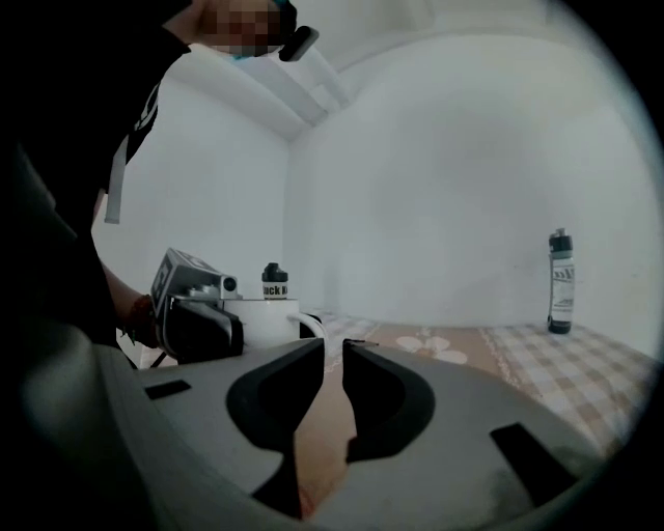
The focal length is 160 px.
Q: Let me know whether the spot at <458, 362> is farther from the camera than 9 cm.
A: Yes.
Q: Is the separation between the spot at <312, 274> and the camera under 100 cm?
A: Yes.
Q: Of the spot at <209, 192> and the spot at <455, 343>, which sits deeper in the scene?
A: The spot at <209, 192>.
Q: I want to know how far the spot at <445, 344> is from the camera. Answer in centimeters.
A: 29.8 cm.
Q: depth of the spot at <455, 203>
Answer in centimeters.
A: 40.8 cm.
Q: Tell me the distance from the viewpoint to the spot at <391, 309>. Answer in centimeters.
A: 51.8 cm.
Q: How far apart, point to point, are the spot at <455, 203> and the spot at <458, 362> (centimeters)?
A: 45.1 cm.
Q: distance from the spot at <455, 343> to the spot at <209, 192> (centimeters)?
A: 106.2 cm.
